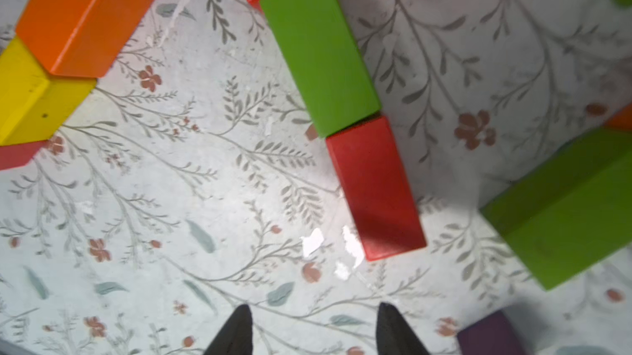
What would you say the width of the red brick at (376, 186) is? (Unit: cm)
~2.8 cm
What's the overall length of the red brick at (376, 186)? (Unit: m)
~0.058 m
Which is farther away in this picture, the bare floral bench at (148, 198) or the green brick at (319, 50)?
the bare floral bench
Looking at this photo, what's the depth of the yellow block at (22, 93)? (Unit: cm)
~15.0 cm
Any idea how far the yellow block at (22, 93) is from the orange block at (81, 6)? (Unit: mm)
~61 mm
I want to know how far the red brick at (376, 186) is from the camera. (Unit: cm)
~12.4 cm
